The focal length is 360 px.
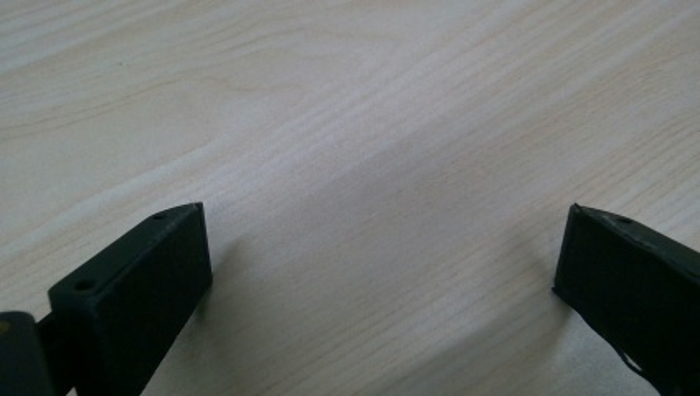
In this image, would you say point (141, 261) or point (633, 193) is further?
point (633, 193)

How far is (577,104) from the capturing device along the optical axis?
4.59 inches

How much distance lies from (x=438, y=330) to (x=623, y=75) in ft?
0.348

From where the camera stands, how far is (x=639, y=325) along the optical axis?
66 mm

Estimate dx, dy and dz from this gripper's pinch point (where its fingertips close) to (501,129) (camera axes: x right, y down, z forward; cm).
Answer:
(3.8, -2.9, 0.0)

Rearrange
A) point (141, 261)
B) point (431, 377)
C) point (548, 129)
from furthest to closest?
point (548, 129) → point (431, 377) → point (141, 261)

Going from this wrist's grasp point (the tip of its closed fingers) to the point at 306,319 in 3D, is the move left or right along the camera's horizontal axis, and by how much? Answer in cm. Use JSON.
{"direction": "left", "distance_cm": 2.1}

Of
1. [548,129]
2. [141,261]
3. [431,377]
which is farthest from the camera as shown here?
[548,129]

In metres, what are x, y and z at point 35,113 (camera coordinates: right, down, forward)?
(-0.106, -0.029, 0.119)

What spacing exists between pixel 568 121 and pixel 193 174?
0.120 metres

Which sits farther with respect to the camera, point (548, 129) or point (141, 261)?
point (548, 129)

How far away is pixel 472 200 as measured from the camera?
106mm

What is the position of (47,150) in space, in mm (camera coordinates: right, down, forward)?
(-98, -15, 114)

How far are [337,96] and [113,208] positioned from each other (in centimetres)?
7.8

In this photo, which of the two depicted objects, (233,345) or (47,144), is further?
(47,144)

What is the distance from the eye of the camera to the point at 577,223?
0.258 feet

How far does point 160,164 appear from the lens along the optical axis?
0.112 m

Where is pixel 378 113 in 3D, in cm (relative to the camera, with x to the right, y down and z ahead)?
(0.9, -2.8, 11.7)

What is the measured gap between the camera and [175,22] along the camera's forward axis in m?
0.132

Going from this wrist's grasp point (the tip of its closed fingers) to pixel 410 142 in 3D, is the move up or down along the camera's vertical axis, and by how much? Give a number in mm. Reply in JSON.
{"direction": "up", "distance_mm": 25}

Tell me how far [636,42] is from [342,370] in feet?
0.480

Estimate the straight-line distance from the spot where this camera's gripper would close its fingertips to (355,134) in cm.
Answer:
2.9

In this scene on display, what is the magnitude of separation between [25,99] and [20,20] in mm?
37

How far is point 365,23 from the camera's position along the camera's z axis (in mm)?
130

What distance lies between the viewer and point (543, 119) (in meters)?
0.115

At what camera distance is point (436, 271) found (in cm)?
10.1

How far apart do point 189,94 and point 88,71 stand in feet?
0.128
